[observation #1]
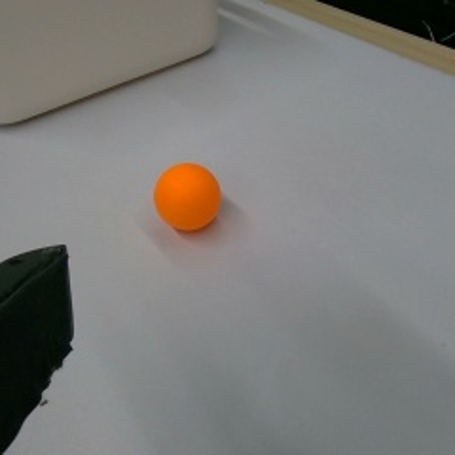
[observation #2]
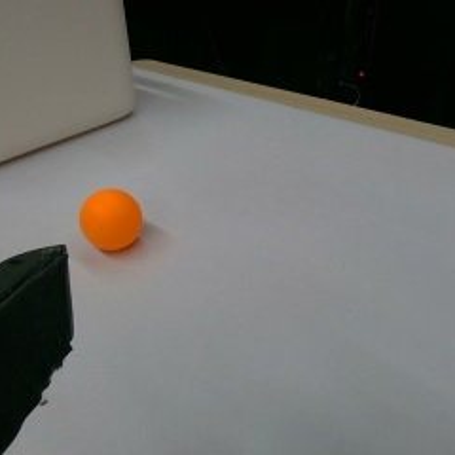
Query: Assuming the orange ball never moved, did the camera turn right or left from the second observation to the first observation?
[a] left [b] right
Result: a
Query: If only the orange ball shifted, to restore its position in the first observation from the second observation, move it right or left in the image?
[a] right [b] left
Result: a
